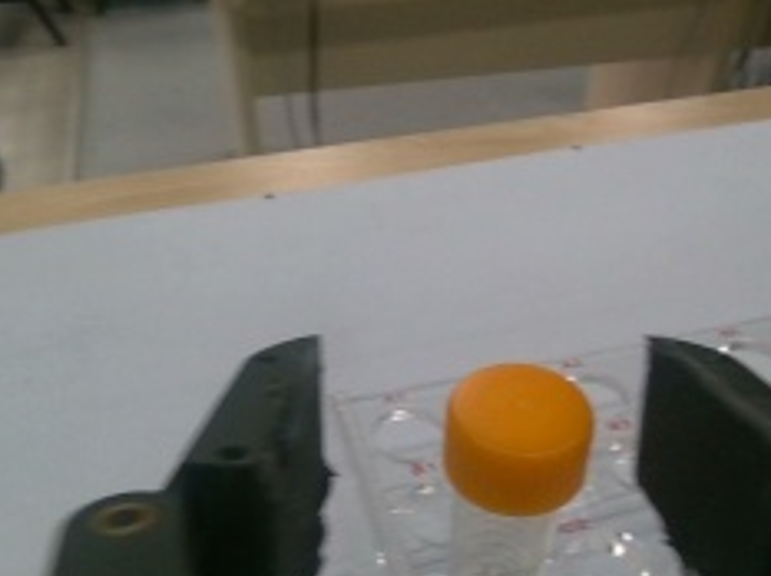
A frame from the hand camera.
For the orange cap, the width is 1.9 centimetres.
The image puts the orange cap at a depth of 9.9 centimetres.
